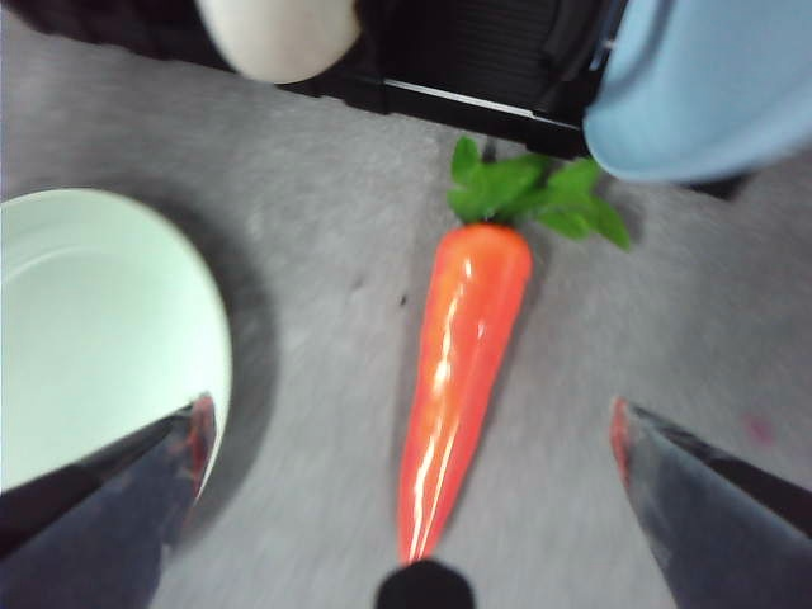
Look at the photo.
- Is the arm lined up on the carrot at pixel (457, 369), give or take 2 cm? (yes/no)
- No.
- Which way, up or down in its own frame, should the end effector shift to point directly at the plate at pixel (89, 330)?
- Down.
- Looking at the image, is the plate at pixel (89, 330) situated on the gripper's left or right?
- Left.
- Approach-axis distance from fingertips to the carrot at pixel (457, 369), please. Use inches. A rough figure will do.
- 4 in.
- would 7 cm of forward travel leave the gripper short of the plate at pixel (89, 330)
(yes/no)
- Yes.
